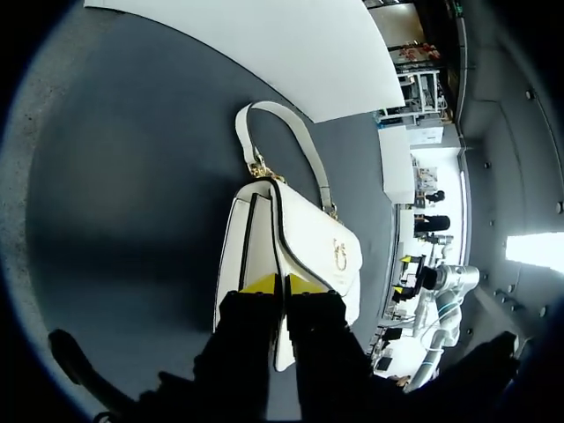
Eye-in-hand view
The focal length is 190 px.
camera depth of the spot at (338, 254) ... 6.7 in
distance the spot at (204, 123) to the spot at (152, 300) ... 5.9 in
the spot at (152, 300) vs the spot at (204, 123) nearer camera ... the spot at (152, 300)
